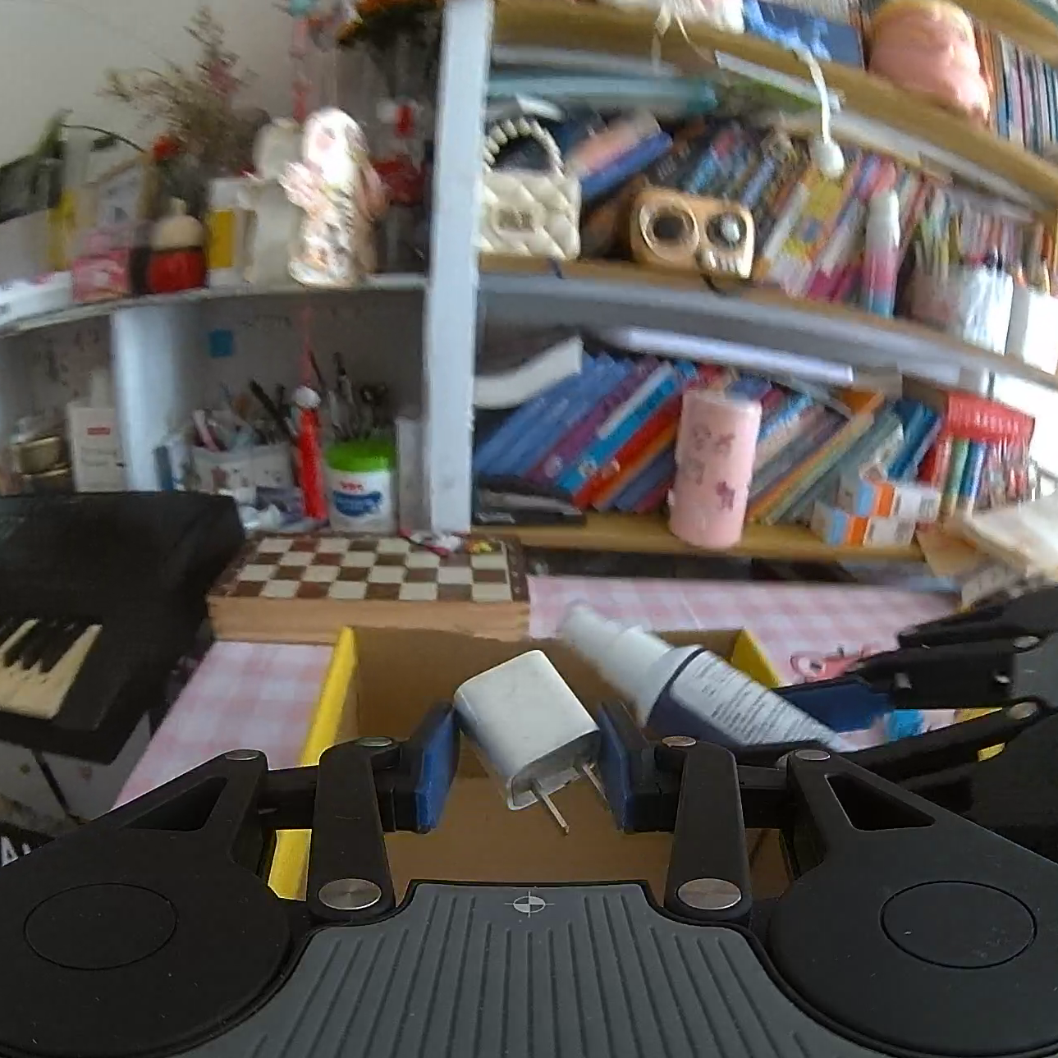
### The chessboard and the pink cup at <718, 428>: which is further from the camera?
pink cup

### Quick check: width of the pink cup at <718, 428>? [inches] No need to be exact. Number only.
3

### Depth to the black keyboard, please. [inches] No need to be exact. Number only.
17

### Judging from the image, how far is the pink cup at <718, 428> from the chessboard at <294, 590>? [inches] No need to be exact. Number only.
17

